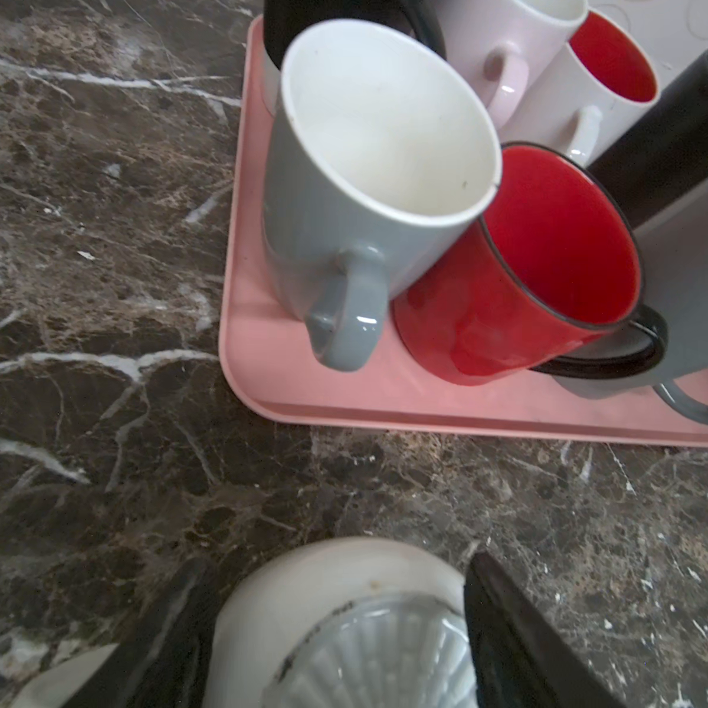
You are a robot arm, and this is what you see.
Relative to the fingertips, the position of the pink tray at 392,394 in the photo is higher.
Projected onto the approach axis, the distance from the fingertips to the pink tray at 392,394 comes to 11.9 cm.
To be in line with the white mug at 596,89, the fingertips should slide 15.4 cm to the right.
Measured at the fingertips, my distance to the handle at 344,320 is 6.3 cm.
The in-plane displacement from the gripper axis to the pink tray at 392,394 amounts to 2.9 cm to the right and 2.7 cm down.
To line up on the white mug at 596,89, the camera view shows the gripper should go up.
